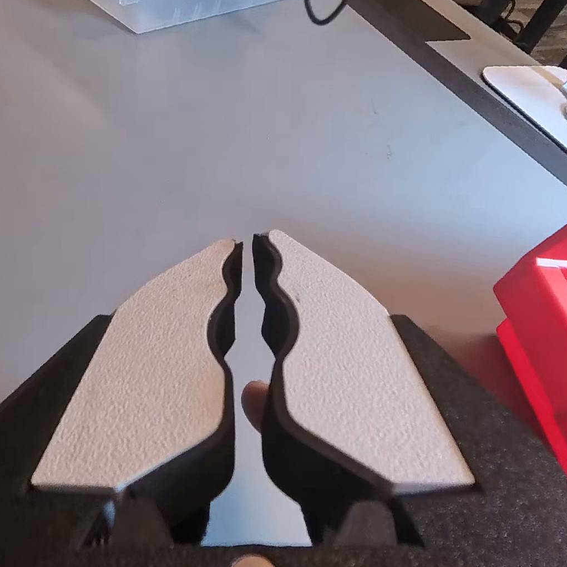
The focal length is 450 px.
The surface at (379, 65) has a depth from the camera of 40.8 centimeters.
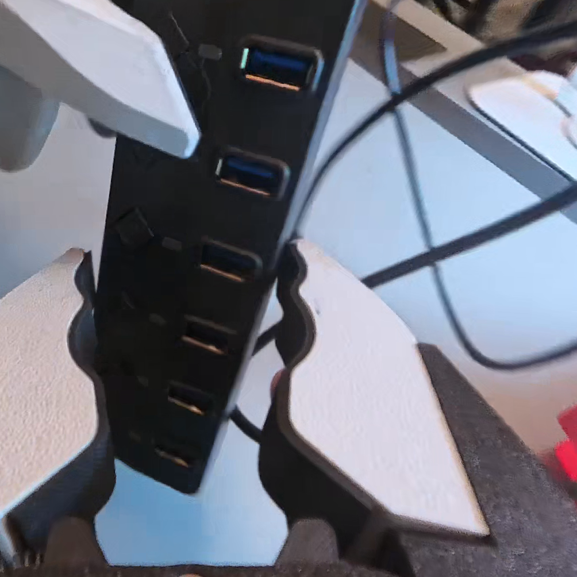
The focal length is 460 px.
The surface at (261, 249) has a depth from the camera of 11.1 centimeters.
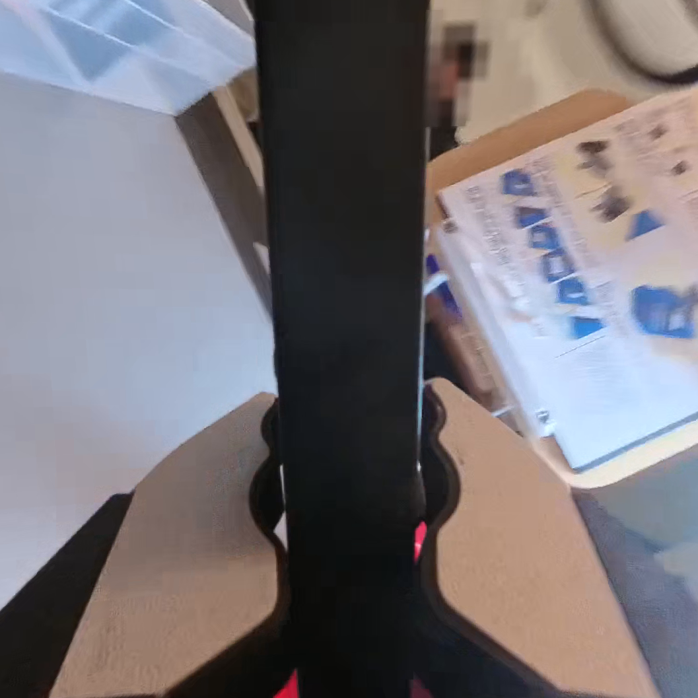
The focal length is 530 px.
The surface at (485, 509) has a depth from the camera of 8.6 centimeters.
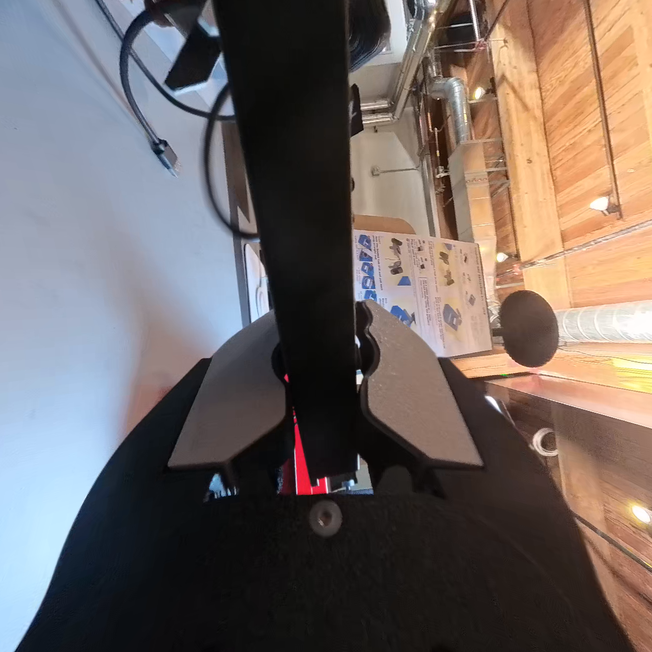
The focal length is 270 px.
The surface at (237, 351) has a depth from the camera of 9.6 centimeters.
